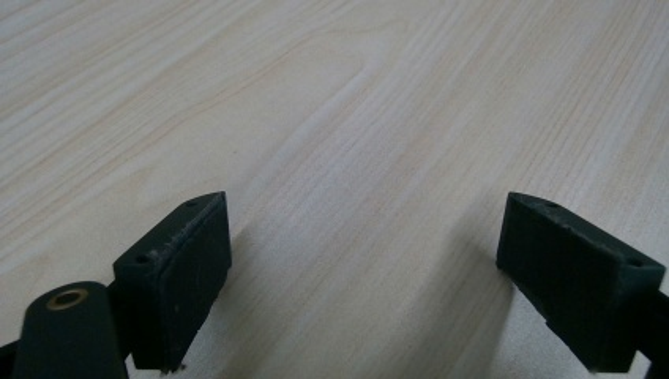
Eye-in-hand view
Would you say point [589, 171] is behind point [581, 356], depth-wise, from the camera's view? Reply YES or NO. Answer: YES
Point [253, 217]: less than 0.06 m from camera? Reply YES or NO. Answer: NO
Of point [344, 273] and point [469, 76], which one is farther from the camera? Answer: Point [469, 76]
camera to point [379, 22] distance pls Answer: About 0.149 m
